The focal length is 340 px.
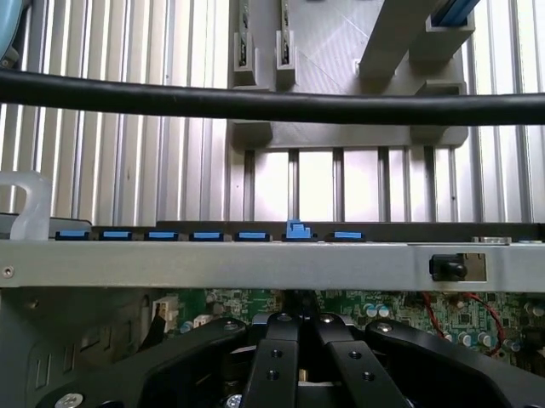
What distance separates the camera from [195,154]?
30.1 centimetres

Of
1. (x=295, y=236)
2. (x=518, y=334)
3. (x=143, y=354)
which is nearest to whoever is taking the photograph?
(x=143, y=354)

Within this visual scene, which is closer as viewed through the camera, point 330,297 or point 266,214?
point 330,297

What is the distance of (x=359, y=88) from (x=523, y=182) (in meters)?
0.163

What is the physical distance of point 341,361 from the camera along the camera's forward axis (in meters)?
0.085

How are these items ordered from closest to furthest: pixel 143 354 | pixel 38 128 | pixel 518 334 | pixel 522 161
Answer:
1. pixel 143 354
2. pixel 518 334
3. pixel 522 161
4. pixel 38 128

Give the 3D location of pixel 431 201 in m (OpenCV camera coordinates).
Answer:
(0.138, -0.005, 0.288)

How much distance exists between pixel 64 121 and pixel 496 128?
39.4 centimetres

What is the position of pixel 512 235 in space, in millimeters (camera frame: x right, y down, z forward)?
(190, 22, 263)

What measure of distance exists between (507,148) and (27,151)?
0.433m

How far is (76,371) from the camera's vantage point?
6.90 inches

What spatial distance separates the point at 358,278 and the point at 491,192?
23.6cm

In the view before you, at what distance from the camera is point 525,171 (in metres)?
0.287

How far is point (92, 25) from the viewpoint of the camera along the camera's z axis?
1.048 feet

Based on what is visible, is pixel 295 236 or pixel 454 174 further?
pixel 454 174

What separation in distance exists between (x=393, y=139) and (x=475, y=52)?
0.115 meters

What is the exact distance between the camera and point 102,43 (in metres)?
0.316

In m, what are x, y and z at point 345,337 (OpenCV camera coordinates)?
(0.023, 0.040, 0.103)

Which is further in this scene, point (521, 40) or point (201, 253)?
point (521, 40)

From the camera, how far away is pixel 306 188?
294mm

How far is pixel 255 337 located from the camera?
11.0cm

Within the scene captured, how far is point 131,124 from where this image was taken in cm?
30.7

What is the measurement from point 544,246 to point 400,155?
0.189m
